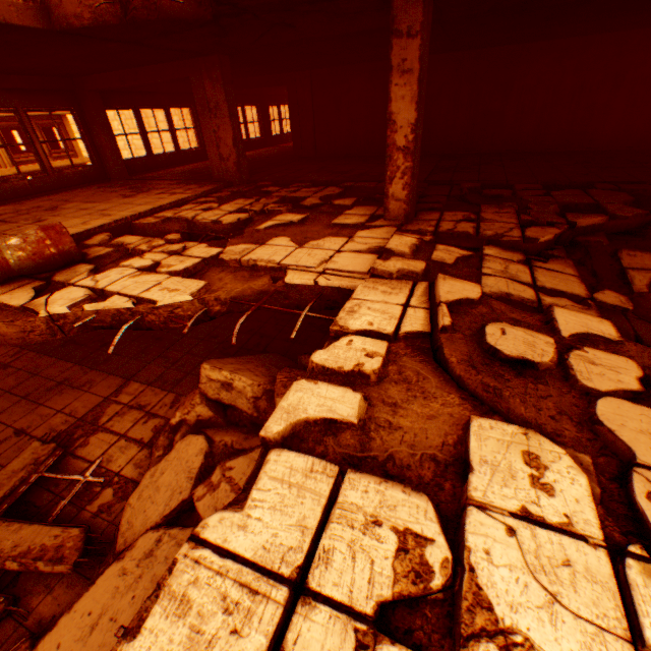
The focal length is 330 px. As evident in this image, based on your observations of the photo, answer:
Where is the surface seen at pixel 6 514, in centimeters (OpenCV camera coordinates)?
(-449, 265, 458)

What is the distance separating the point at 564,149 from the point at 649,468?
1151 cm

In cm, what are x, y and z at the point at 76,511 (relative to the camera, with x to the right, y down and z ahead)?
(-348, 260, 455)

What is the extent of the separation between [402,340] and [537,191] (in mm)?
5505

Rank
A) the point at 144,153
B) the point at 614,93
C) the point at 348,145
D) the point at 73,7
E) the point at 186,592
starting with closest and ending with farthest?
1. the point at 186,592
2. the point at 73,7
3. the point at 614,93
4. the point at 348,145
5. the point at 144,153

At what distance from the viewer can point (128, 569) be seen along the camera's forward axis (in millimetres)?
3473

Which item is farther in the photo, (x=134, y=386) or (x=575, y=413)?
(x=134, y=386)

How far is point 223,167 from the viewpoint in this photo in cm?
877

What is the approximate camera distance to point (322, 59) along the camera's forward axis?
8.89 metres

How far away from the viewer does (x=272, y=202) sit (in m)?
6.66

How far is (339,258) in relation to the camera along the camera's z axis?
392 cm

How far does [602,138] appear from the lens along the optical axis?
934cm

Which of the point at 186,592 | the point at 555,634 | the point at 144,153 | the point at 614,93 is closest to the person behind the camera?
the point at 555,634

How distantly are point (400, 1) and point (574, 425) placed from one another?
474cm

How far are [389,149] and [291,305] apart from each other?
8.95ft

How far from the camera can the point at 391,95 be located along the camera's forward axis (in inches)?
168

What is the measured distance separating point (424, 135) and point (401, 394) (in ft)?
37.5

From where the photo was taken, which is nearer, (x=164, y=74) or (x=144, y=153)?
(x=164, y=74)

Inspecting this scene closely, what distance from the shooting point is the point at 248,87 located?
12180mm

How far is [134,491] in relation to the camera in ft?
14.3

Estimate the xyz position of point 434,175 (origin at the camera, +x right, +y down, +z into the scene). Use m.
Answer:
(2.64, -3.63, 7.87)

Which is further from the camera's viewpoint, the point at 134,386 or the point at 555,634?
the point at 134,386

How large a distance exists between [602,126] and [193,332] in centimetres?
1262
